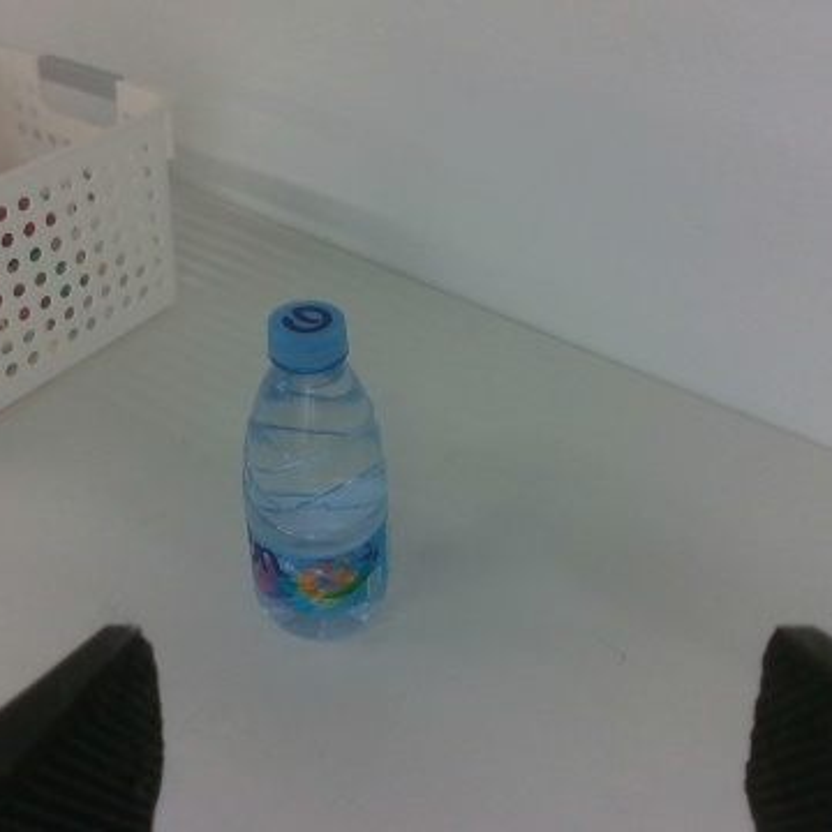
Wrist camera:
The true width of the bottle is 2 in.
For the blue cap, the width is 1 in.
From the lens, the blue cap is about 16 in away.
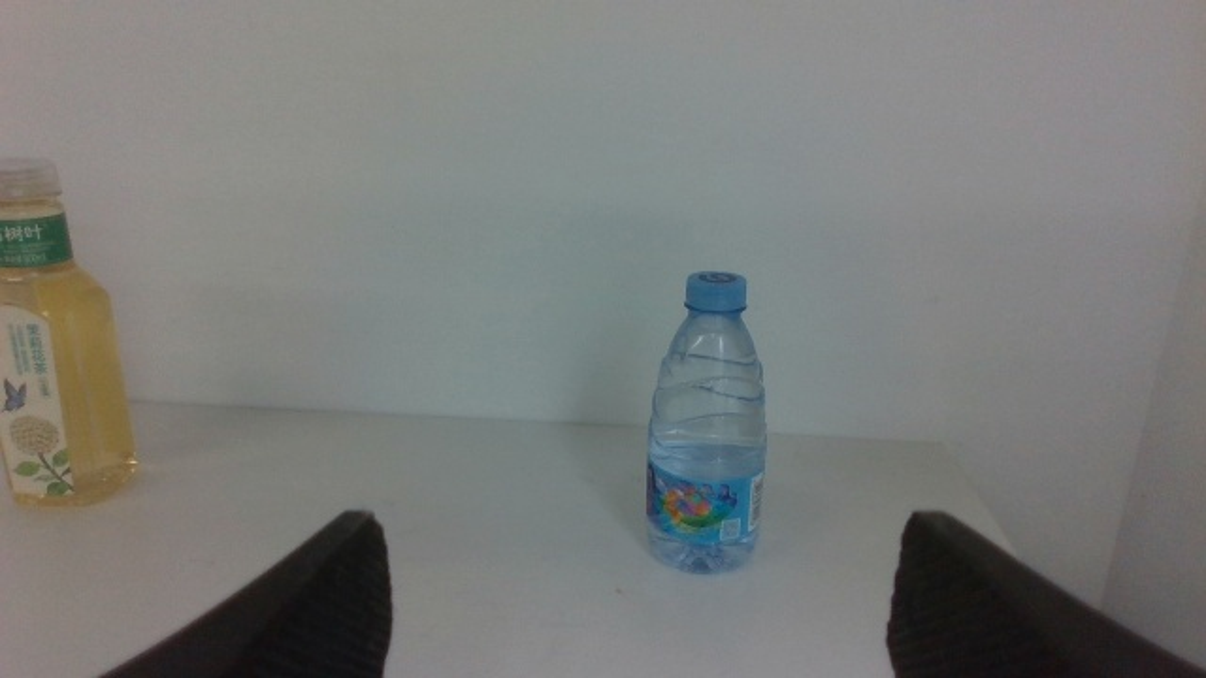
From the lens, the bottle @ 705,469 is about 18 in away.
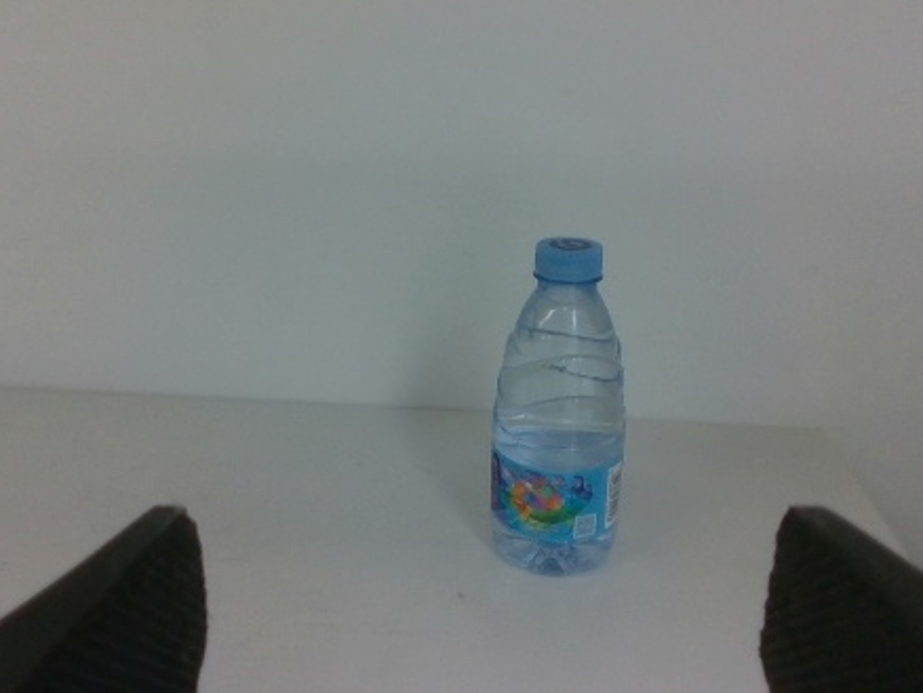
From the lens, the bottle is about 18 in away.
